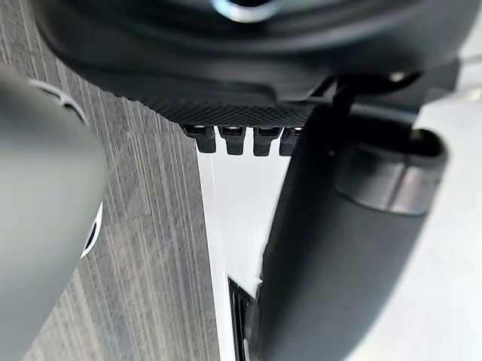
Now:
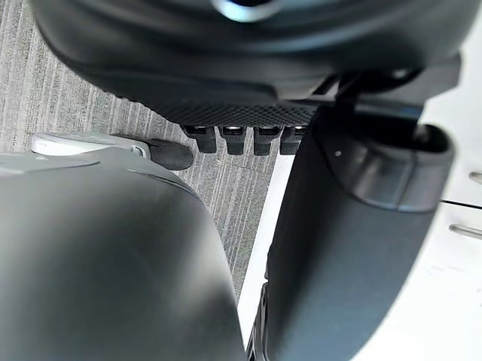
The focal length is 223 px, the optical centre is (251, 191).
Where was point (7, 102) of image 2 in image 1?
out of view
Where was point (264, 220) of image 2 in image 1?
[202, 180]
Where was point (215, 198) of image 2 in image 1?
[140, 175]
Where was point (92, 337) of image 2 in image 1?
out of view
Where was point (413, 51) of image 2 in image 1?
on the gripper
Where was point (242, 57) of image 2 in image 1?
on the gripper
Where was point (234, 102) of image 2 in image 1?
on the gripper
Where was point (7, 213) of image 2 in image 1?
out of view
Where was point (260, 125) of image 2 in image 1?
on the gripper
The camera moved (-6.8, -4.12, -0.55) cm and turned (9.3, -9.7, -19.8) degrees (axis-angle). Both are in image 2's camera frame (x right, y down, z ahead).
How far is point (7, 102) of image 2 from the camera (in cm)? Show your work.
Same point in image 1: out of view, so can't triangulate
Depth ≈ 43.2 cm
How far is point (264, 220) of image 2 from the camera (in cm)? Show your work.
Same point in image 1: (202, 180)
Lens distortion: small
With the camera's turn undone = (202, 180) rotated by (-9.3, 9.7, 19.8) degrees = (240, 206)
Parallax in x = 240 - 264 = -24 px
Pixels from centre = 240 - 251 = -11 px
Depth = (focal length · move right - pixels from centre · move ahead) / parallax = (223 · (-6.8) - (-11) · (-0.55)) / (-24) = (-1516.4 - 6.05) / (-24) = -1522.45 / (-24) = 63.4 cm
